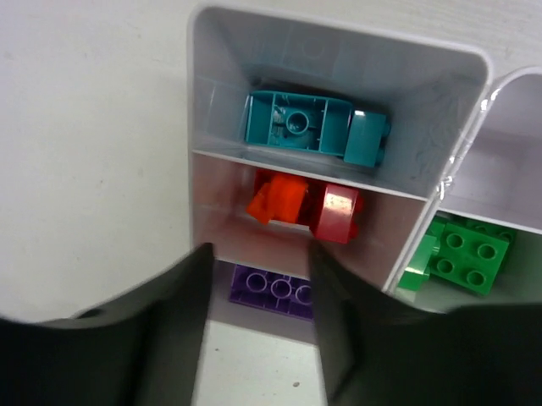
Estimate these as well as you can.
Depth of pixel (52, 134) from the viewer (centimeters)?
25.5
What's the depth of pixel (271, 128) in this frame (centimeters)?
19.4
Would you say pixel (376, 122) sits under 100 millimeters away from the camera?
No.
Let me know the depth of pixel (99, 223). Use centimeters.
26.4
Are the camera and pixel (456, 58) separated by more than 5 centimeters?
Yes.
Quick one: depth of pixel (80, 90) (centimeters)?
24.7
